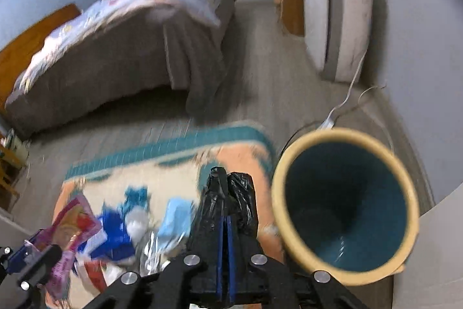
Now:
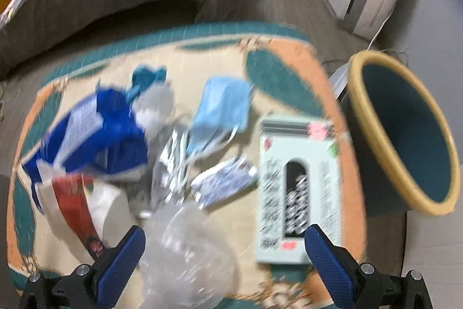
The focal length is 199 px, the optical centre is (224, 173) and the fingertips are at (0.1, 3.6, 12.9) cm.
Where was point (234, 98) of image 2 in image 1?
[181, 215]
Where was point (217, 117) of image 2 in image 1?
[172, 229]
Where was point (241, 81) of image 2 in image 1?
[188, 200]
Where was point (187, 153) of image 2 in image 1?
[158, 249]
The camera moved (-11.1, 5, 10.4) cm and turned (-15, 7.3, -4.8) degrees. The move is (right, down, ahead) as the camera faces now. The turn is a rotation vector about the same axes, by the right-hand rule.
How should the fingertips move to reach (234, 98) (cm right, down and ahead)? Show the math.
Same point in image 1: (181, 215)
Lens distortion: small
Without the rotation = (181, 215) rotated by (15, -7.3, 4.8) degrees = (153, 158)
Shift in x = 153 − 234 = -81 px
Pixels from centre = 153 − 224 = -71 px
Depth = (focal length × move right − pixels from centre × move ahead) / shift = (199 × (-11.1) − (-71) × 10.4) / (-81) = (-2208.9 − (-738.4)) / (-81) = -1470.5 / (-81) = 18.2 cm
Right of the camera ≈ 0.9 cm
Down from the camera ≈ -7.2 cm
From the fingertips = (right, down, depth) − fingertips = (0.9, -7.2, 18.2) − (0.1, 3.6, 12.9) = (0.8, -10.8, 5.3) cm
Would the fingertips close on that exact spot? no
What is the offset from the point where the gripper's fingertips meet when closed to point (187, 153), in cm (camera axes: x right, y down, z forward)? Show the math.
Same point in image 1: (158, 249)
Lens distortion: too large to triangulate
Depth by eye ≈ 17.7 cm
Right of the camera = (x − centre x) × depth / focal length = (187 − 224) × 17.7 / 199 = -3.3 cm
Down from the camera = (y − centre y) × depth / focal length = (153 − 173) × 17.7 / 199 = -1.8 cm
From the fingertips = (right, down, depth) − fingertips = (-3.3, -1.8, 17.7) − (0.1, 3.6, 12.9) = (-3.4, -5.4, 4.8) cm
Would the fingertips close on that exact spot? no
